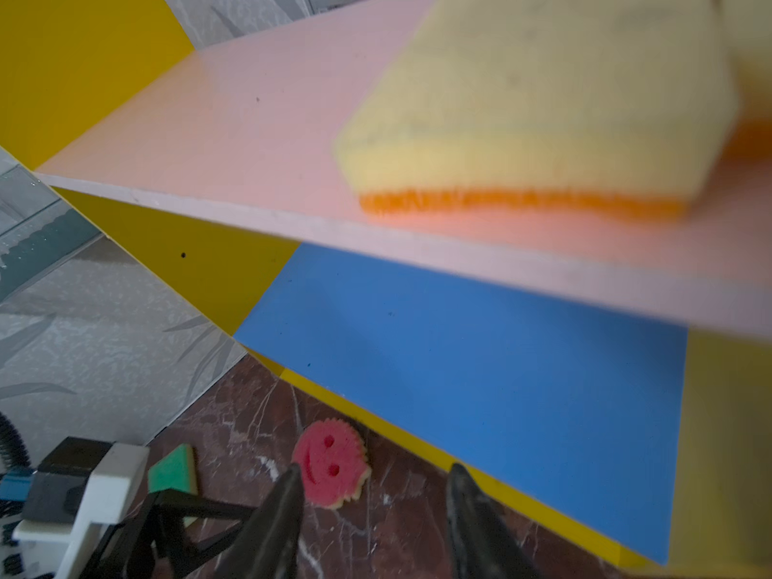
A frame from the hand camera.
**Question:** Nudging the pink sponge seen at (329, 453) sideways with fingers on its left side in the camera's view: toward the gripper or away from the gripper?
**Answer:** Toward the gripper

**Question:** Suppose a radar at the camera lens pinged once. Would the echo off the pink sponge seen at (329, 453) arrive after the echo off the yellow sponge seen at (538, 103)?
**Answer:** Yes

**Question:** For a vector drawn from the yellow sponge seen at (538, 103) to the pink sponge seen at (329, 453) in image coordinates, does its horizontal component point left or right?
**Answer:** Left

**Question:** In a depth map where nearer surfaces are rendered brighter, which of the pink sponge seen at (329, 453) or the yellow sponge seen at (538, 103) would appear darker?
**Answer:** The pink sponge

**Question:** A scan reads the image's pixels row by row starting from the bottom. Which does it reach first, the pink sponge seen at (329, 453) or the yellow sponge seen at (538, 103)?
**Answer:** The pink sponge

